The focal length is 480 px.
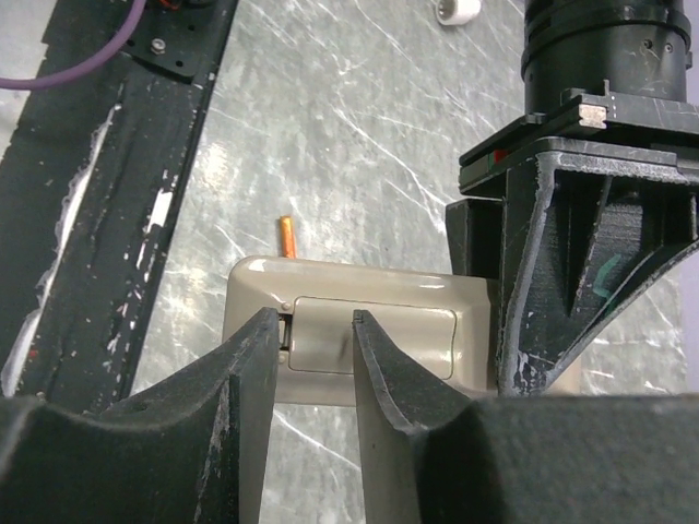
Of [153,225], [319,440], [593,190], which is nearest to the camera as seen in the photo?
[593,190]

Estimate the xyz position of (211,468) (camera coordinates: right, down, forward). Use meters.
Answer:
(-0.020, 0.030, 0.069)

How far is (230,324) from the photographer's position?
0.15m

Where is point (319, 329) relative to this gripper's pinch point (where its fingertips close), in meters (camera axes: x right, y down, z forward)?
(0.002, 0.003, 0.001)

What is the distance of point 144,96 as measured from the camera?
0.38 m

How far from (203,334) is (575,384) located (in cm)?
27.6

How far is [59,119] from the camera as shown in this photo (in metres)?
0.35

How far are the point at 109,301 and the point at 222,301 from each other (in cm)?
8.4

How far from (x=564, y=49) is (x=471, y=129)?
1.325 feet

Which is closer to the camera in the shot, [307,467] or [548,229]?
[548,229]

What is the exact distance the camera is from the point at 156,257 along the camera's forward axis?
36.3 cm

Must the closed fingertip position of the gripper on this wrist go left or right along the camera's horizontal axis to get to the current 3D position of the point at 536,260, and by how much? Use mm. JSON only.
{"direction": "right", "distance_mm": 74}

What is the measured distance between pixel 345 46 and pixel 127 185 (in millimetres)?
280

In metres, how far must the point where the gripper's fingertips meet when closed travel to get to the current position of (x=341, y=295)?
0.01

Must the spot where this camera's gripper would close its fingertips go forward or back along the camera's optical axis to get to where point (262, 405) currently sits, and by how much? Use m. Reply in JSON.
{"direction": "back", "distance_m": 0.034}

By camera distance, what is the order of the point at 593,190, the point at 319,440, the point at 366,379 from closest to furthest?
the point at 366,379, the point at 593,190, the point at 319,440

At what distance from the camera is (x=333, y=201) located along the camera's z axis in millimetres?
455

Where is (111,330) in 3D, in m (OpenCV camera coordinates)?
(-0.173, 0.050, 0.336)

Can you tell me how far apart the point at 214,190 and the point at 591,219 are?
31.4 centimetres

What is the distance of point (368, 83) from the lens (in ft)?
1.67

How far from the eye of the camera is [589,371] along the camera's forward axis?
22.69 inches

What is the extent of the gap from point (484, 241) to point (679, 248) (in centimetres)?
6.5

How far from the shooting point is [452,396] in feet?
0.27

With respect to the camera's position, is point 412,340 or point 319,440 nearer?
point 412,340

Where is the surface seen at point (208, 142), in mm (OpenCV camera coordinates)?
(-123, -104, 406)

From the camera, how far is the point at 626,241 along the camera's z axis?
0.17 metres

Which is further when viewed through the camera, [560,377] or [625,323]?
[625,323]
